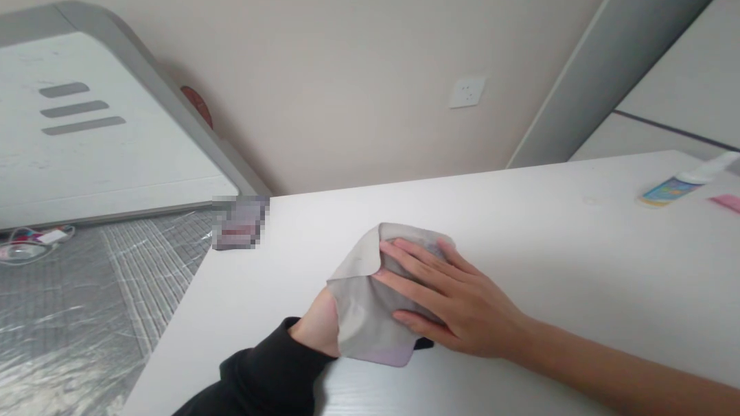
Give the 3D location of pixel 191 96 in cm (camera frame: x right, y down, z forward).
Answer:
(-47.4, -39.2, 55.8)

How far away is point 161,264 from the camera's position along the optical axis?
0.572 m

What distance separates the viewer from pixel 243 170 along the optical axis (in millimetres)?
665

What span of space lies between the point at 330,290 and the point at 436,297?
0.093 meters

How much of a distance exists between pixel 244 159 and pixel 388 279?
68.9cm

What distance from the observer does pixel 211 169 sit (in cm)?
61.7

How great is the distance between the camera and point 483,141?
2.550ft

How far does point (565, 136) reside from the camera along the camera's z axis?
0.718 m

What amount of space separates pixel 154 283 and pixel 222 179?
0.413 m

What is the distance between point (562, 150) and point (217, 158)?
1.048 metres

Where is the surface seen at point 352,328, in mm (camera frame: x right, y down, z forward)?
(-15, 136, 180)

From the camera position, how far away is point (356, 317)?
0.607 ft

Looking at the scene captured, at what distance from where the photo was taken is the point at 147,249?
0.621m

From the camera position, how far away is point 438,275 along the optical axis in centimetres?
19.7

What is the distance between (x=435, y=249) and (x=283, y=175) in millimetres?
609

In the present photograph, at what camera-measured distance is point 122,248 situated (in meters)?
0.636

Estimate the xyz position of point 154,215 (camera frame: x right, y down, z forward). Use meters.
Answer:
(-0.778, 0.038, 0.734)
